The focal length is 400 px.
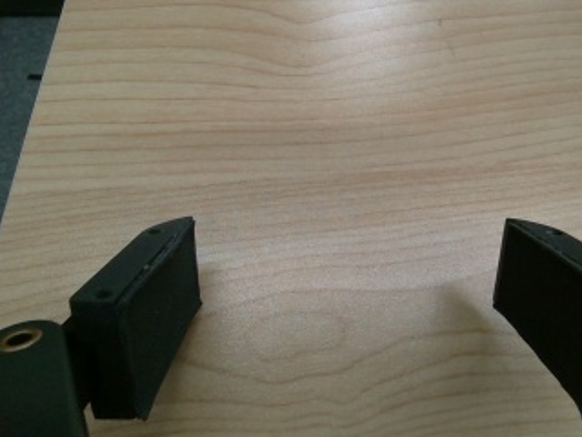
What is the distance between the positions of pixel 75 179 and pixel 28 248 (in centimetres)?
2.4

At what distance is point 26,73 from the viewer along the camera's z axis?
3.366 ft

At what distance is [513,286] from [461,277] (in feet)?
0.09

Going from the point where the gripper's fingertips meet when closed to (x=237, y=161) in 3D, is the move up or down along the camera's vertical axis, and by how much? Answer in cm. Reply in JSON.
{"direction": "up", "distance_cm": 2.6}

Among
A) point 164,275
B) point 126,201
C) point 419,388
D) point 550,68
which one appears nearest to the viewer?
point 164,275

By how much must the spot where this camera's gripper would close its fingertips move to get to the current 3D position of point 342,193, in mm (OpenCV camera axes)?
(0, -15, 9)

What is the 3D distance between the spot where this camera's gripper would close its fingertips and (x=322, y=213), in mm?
13

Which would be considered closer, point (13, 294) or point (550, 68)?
point (13, 294)

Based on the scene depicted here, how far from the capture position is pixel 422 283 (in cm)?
11.0

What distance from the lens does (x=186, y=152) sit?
0.422 ft

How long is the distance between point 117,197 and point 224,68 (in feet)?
0.20

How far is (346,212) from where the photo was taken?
11.9 cm

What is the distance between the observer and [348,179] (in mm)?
124

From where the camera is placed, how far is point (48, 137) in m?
0.13

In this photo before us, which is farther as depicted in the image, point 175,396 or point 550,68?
point 550,68

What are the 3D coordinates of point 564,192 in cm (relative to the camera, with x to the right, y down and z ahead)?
(8.9, -0.9, 12.2)

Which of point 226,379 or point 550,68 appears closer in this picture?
point 226,379

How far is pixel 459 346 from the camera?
10.2 centimetres

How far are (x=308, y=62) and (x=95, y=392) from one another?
124mm

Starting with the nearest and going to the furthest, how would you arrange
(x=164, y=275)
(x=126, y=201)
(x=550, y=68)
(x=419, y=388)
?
(x=164, y=275)
(x=419, y=388)
(x=126, y=201)
(x=550, y=68)

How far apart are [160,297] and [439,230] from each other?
0.08 m

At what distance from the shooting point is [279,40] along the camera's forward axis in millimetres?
151

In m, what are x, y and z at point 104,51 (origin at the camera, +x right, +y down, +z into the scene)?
(-0.068, -0.061, 0.148)

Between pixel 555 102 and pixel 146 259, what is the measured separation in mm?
149

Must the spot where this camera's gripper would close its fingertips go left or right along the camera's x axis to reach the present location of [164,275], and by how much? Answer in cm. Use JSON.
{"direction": "left", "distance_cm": 4.0}

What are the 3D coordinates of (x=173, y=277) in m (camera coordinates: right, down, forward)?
(-0.023, 0.012, 0.080)

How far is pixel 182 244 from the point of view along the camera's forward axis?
8.4 cm
